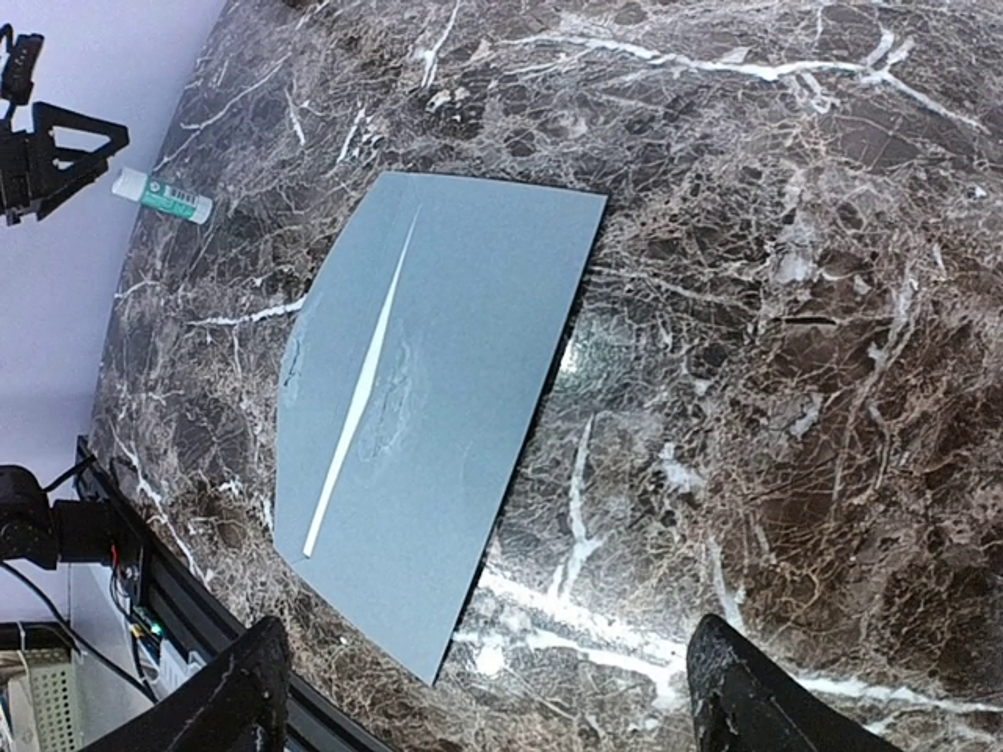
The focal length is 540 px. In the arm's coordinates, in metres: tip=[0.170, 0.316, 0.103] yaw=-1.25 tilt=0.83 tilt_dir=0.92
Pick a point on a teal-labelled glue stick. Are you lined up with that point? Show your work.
Teal-labelled glue stick: pixel (133, 184)
Going straight down, the gripper lands at: (636, 574)
Gap right in the picture ≈ -0.341 m
Gap up in the picture ≈ 0.255 m
Picture right, in the arm's axes = (cos(yaw), sin(yaw)) = (cos(-1.25), sin(-1.25)) = (0.315, -0.949)
Picture up, in the arm's axes = (-sin(yaw), cos(yaw)) = (0.949, 0.315)
Move = gap right × picture right + gap up × picture up = -0.341 × (0.315, -0.949) + 0.255 × (0.949, 0.315) = (0.135, 0.404) m
Target = tip + move = (0.170, 0.316) + (0.135, 0.404) = (0.305, 0.720) m
Distance to move = √(0.135² + 0.404²) = 0.426 m
Lined up (within 0.02 m)? 0.426 ≥ 0.02, so no
